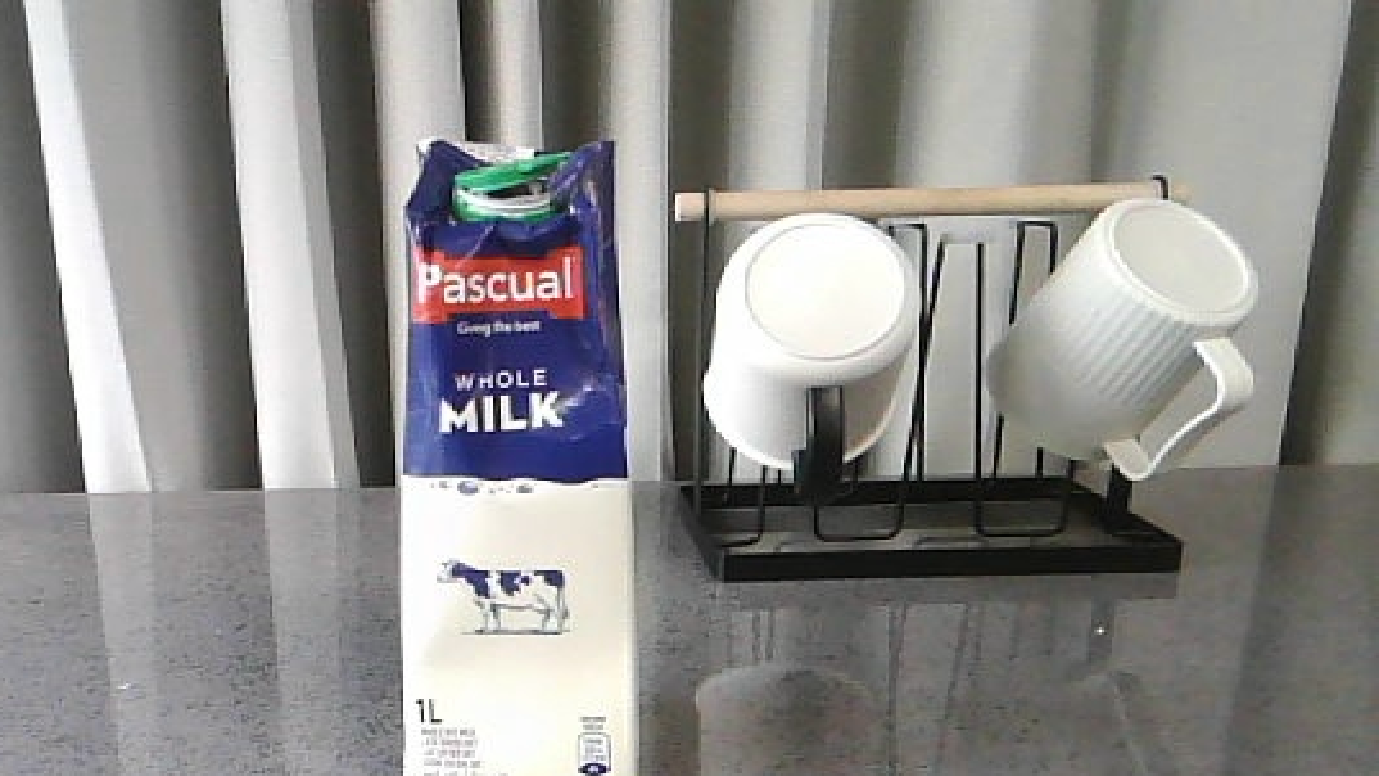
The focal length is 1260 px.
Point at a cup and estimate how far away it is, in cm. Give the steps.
Position in the image: (1141, 307)
Edges: (1054, 278), (1227, 415)
Size in pixels = √((1227 − 1054)² + (415 − 278)²) = 221 px
Real size ≈ 9.8 cm
Distance from the camera = focal length × real size ÷ size in pixels = 1260 × 9.8 ÷ 221 = 55.9 cm
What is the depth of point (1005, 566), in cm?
61.6
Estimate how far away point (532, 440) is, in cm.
36.8
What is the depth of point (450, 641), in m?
0.390
